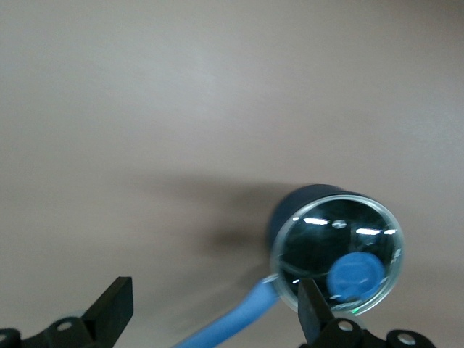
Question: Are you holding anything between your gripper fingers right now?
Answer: No clear grasp is visible: your fingers are spread apart, and one overlaps the edge of the round lidded object in view, so I can't tell if it is touching.

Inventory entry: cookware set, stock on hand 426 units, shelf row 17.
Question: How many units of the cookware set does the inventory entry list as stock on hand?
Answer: The entry lists 426 units on hand.

Question: I need to point straight at the handle near 232,326. How much left/right, how much up/down in millimeters?
Answer: Pointing the fingers straight at the handle near 232,326 calls for a shift of 8 mm to the right and 148 mm down.

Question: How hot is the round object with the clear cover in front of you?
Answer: Can't tell from the photo.

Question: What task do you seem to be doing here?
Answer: You seem to be approaching a pot-like object with a clear lid, perhaps to grasp it or its lid, though the exact goal isn't clear.

